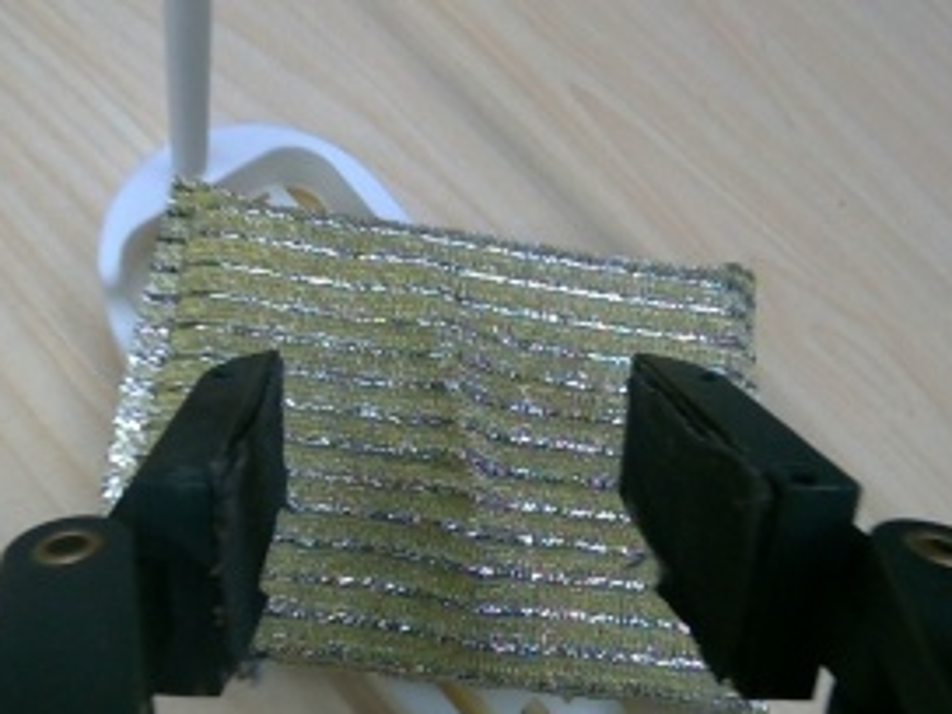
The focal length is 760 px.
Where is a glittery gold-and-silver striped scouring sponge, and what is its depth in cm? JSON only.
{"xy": [463, 568], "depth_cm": 13.5}
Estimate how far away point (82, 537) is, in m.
0.068
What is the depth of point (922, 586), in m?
0.062
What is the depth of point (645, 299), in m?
0.153
